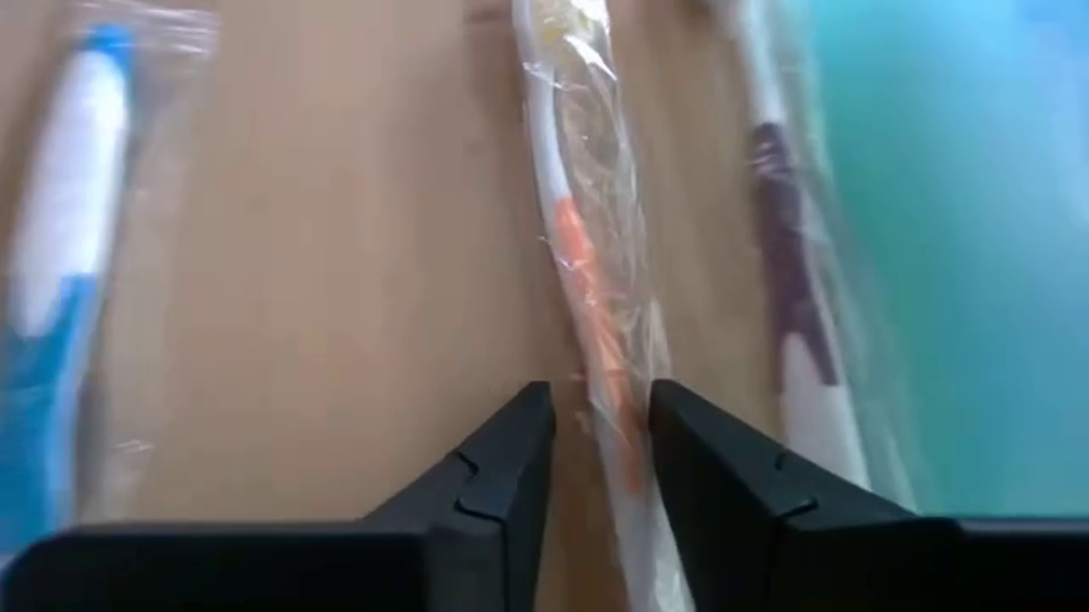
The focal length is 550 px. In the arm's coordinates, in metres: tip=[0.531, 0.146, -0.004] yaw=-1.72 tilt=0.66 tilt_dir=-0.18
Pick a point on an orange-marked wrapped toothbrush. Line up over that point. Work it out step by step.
Orange-marked wrapped toothbrush: at (587, 255)
Going straight down, the gripper lands at: (609, 397)
Offset right in the image ≈ -0.005 m
Offset up in the image ≈ 0.024 m
Image right, in the arm's axes = (cos(yaw), sin(yaw)) = (cos(-1.72), sin(-1.72)) = (-0.149, -0.989)
Image up, in the arm's axes = (-sin(yaw), cos(yaw)) = (0.989, -0.149)
Move = offset right * image right + offset up * image up = -0.005 * (-0.149, -0.989) + 0.024 * (0.989, -0.149) = (0.024, 0.001) m
New position = tip + move = (0.531, 0.146) + (0.024, 0.001) = (0.555, 0.147) m
Length of the move = sqrt(0.024^2 + 0.001^2) = 0.024 m
Lined up before moving (within 0.02 m)? 0.024 >= 0.02, so no
